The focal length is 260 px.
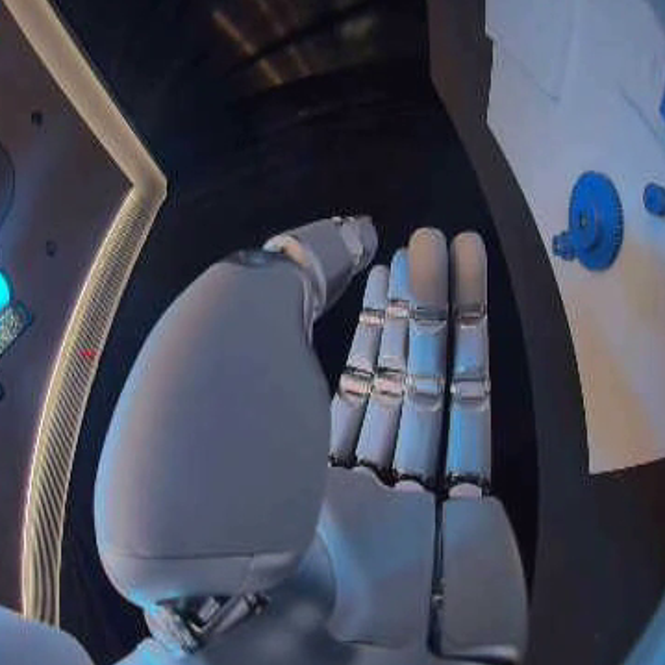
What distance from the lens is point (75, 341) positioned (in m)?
0.950

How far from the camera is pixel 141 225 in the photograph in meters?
1.359

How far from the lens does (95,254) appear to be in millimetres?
1087

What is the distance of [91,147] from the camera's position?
100.7 centimetres

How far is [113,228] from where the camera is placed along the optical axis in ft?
3.883

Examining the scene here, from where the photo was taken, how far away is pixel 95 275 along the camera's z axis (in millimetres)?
1075

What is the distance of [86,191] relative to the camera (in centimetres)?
101.1

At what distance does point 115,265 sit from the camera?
1.192 m

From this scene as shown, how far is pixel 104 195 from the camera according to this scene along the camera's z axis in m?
1.131
